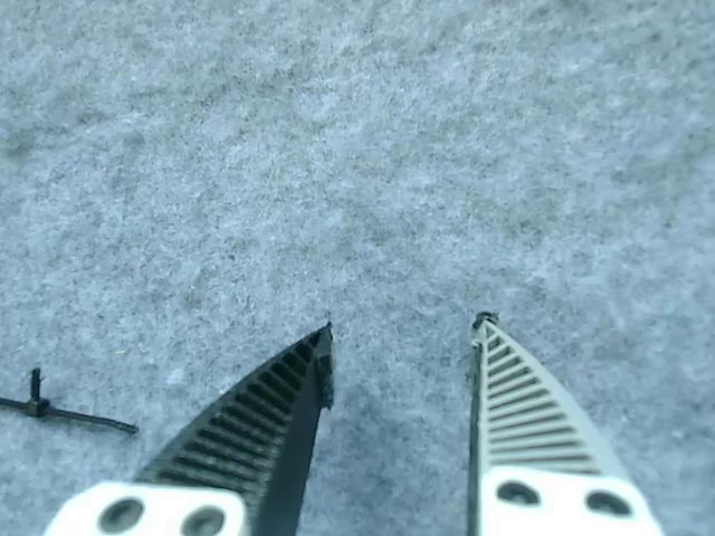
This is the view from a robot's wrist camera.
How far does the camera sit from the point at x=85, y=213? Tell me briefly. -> It's roughly 0.162 meters from the lens.
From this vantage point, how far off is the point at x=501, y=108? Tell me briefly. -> 0.137 meters, roughly.
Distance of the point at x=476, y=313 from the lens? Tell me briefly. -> That's 0.128 meters.
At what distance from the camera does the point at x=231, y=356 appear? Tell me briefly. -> 0.141 meters.
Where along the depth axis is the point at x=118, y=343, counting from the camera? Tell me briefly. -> Maybe 0.151 meters.
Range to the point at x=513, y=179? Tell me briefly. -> 0.133 meters.
